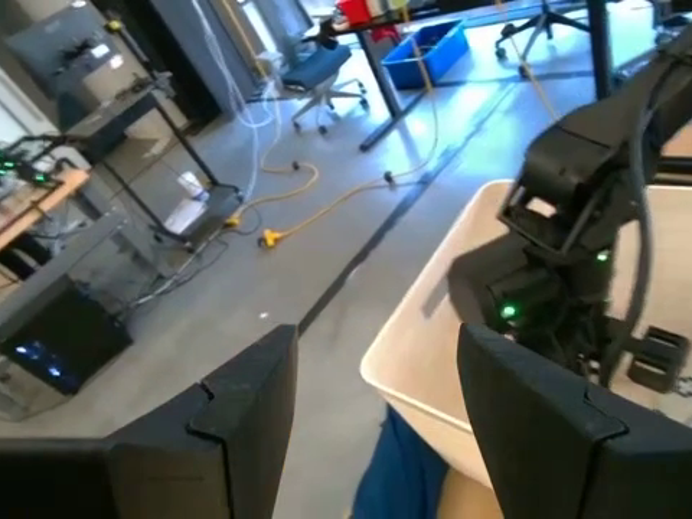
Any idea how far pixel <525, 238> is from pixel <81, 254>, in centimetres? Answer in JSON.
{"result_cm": 293.5}
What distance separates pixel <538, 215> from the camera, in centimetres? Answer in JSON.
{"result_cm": 34.8}
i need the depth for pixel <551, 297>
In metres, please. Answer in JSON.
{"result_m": 0.354}
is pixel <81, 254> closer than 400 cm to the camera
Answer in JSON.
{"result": true}
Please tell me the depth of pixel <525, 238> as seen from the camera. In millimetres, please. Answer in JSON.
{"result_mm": 349}
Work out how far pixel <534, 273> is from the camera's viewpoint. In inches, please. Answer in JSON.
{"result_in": 13.8}
